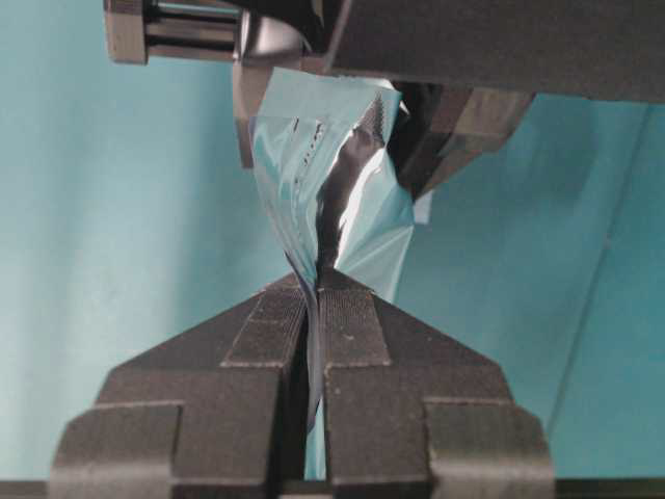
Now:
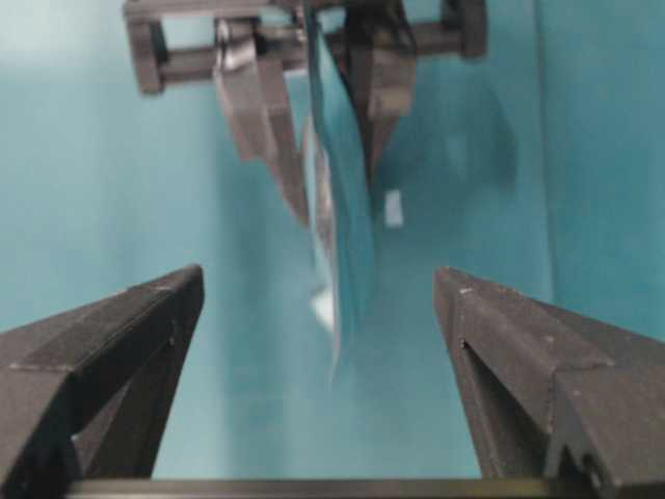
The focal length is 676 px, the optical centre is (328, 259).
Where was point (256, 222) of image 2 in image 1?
[241, 188]
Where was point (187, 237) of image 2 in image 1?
[149, 186]
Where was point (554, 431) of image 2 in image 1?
on the gripper
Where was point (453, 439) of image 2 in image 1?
hidden
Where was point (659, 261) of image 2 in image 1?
out of view
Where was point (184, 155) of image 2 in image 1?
[162, 78]
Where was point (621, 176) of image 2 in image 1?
out of view
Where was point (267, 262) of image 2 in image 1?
[245, 238]
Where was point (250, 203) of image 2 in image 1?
[239, 162]
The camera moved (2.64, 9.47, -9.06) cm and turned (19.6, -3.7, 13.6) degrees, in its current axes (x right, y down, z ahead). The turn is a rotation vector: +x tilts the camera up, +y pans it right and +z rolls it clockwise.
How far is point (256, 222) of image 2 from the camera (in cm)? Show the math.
Match in image 1: (241, 188)
Lens distortion: small
With the camera's turn undone = (241, 188) rotated by (-19.6, 3.7, -13.6) degrees = (297, 438)
Shift in y = 438 - 222 = 216 px
Pixels from centre = 438 - 259 = 179 px
Depth = (focal length · move down - pixels from centre · move ahead) / shift = (676 · 9.47 - 179 · (-9.06)) / 216 = (6401.72 - (-1621.74)) / 216 = 8023.46 / 216 = 37.1 cm
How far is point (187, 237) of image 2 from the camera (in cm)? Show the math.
Match in image 1: (149, 186)
Lens distortion: small
With the camera's turn undone = (149, 186) rotated by (-19.6, 3.7, -13.6) degrees = (206, 458)
Shift in y = 458 - 237 = 221 px
Pixels from centre = 458 - 259 = 199 px
Depth = (focal length · move down - pixels from centre · move ahead) / shift = (676 · 9.47 - 199 · (-9.06)) / 221 = (6401.72 - (-1802.94)) / 221 = 8204.66 / 221 = 37.1 cm
